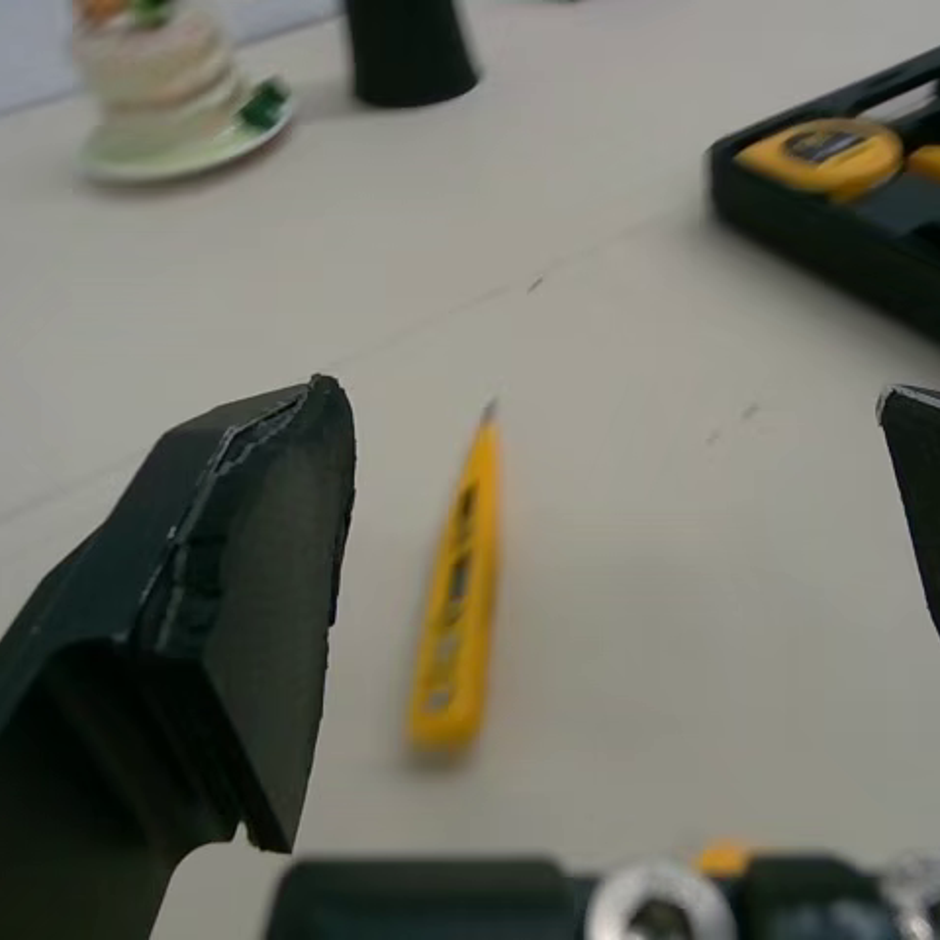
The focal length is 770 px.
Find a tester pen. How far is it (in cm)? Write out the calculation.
Position in the image: (455, 588)
Endpoints: (431, 574), (498, 581)
Size in pixels = √((498 - 431)² + (581 - 574)²) = 67 px
Actual size ≈ 2.0 cm
Depth = focal length · actual size / size in pixels = 770 · 2.0 / 67 = 23.0 cm
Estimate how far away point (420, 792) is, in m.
0.184
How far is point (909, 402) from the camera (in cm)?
9.3
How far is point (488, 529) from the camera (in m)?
0.240
